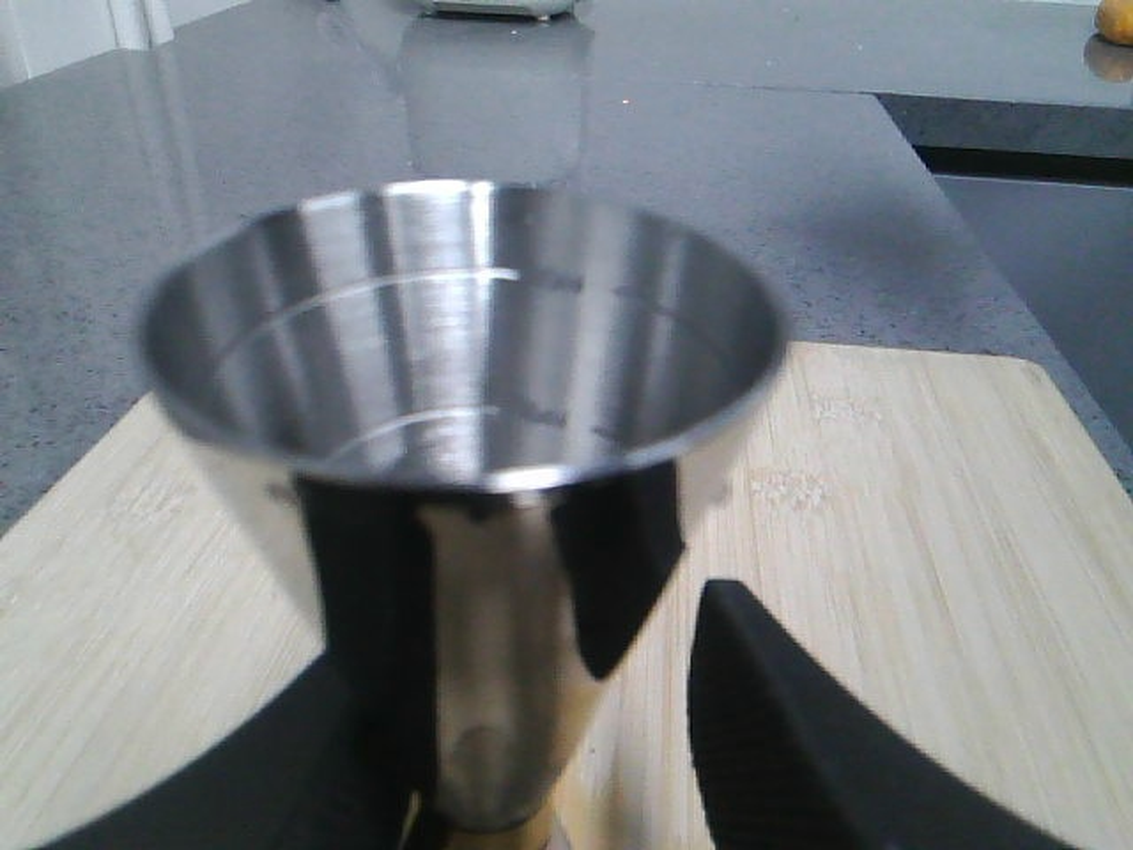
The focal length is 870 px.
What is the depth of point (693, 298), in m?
0.080
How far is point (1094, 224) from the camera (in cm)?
72.6
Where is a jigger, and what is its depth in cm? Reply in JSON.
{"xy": [466, 399], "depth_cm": 9.5}
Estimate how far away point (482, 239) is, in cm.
8.9
